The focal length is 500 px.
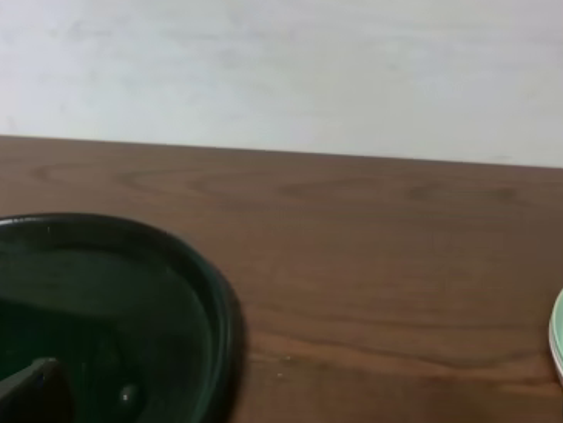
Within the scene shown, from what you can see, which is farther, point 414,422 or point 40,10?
point 40,10

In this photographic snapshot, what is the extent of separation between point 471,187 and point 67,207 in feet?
1.443

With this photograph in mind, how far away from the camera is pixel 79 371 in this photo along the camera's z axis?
1.081 ft

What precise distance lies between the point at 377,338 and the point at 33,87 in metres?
0.581

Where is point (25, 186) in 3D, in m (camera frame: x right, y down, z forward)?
(-0.297, -0.029, 0.600)

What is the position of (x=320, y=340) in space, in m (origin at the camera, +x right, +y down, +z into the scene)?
(0.028, 0.090, 0.349)

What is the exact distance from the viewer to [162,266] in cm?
41.3

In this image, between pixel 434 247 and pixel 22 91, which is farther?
pixel 22 91

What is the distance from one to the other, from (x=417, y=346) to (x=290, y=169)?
31.8 cm

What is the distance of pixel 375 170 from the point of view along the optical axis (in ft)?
1.949

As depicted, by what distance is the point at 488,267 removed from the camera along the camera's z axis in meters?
0.413

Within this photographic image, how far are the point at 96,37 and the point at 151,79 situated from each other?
0.266ft

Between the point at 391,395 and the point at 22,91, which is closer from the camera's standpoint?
the point at 391,395

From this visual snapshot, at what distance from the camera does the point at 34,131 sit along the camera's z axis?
0.723 meters

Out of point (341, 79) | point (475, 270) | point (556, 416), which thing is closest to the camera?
point (556, 416)

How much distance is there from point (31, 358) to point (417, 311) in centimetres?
27.1

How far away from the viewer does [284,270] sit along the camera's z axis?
1.390 ft

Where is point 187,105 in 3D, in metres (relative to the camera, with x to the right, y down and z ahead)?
(-0.119, -0.135, 0.649)

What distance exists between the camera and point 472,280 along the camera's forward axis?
399mm

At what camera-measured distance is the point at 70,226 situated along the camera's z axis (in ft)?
1.468

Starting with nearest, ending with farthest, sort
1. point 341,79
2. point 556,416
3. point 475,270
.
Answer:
point 556,416 < point 475,270 < point 341,79

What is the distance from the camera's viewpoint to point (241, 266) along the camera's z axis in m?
0.434

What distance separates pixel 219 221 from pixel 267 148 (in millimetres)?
183
